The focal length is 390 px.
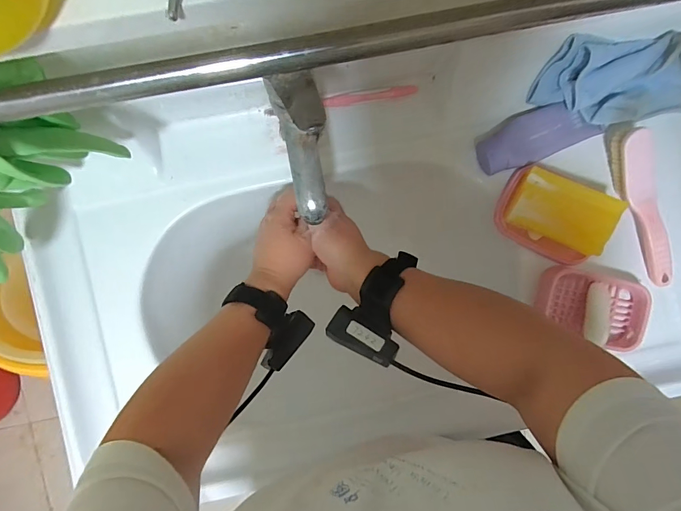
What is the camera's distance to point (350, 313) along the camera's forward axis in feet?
1.237

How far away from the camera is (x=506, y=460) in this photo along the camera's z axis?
0.784 feet

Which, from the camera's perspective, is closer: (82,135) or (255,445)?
(82,135)

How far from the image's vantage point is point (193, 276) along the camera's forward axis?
1.687 ft

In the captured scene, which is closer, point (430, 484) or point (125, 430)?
point (430, 484)

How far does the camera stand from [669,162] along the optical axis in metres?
0.449

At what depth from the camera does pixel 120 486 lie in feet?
0.809

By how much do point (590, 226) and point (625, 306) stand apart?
124 mm

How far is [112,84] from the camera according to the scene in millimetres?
234

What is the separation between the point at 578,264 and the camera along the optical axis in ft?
1.550

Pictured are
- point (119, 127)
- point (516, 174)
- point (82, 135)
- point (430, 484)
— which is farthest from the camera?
point (516, 174)

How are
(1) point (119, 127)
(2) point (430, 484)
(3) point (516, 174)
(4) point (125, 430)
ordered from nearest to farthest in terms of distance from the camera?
1. (2) point (430, 484)
2. (4) point (125, 430)
3. (1) point (119, 127)
4. (3) point (516, 174)

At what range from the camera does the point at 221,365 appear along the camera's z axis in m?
0.340

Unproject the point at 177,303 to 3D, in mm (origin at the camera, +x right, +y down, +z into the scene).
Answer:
(-209, 63, 503)

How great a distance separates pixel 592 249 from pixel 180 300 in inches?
20.13

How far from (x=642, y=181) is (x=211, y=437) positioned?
52.7cm

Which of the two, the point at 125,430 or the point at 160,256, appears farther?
the point at 160,256

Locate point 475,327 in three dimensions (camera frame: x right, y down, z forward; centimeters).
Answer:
(10.9, 5.8, 30.5)

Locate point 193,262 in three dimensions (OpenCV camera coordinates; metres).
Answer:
(-0.191, 0.010, 0.512)

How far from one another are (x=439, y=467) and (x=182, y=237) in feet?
1.288

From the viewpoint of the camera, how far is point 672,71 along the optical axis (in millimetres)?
426

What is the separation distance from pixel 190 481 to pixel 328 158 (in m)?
0.359

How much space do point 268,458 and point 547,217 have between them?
0.457 metres
